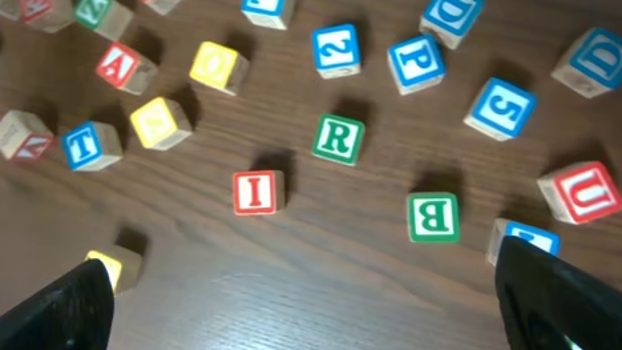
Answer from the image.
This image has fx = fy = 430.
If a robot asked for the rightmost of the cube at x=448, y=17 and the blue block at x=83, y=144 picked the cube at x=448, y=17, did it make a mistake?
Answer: No
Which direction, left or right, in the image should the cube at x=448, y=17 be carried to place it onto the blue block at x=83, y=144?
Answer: Left
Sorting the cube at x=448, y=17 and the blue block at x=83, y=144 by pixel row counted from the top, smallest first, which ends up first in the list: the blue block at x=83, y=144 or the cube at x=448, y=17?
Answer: The cube
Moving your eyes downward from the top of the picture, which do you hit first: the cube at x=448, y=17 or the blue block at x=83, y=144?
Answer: The cube
